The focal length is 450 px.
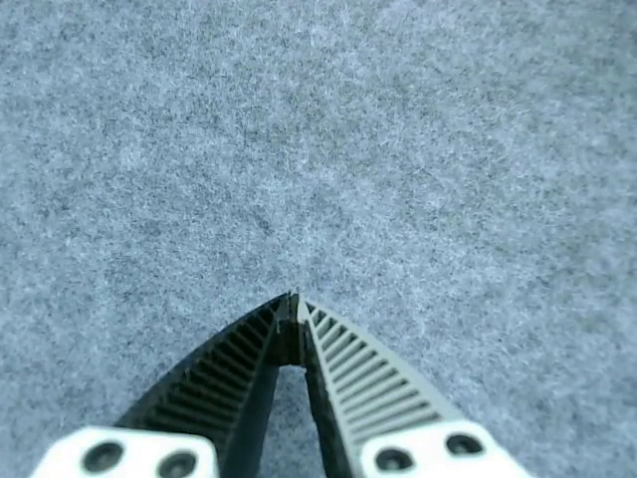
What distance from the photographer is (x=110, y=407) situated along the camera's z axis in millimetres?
175

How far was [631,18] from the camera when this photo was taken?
0.595 ft

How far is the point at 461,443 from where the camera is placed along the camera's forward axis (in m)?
0.075

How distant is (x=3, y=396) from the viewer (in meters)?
0.179

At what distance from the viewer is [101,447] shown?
0.071 metres

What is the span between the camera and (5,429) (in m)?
0.178
